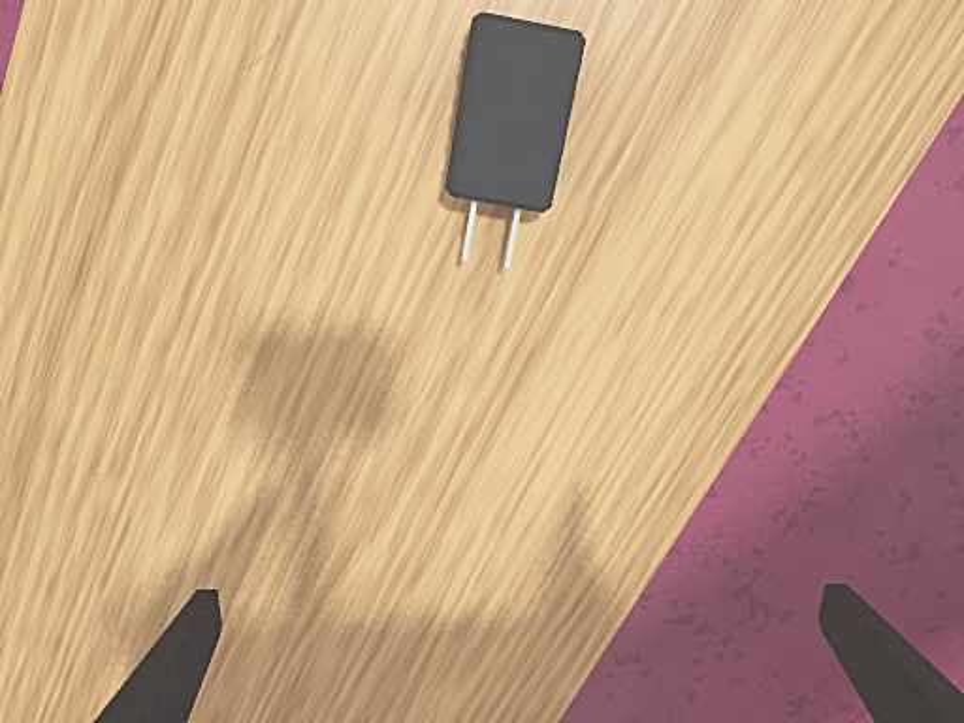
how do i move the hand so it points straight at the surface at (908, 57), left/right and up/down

Right: 121 mm; up: 80 mm

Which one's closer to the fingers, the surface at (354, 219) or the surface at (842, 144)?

The surface at (354, 219)

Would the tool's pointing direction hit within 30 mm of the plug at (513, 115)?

No

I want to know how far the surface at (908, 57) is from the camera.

221 mm

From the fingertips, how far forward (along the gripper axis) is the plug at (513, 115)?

117 mm

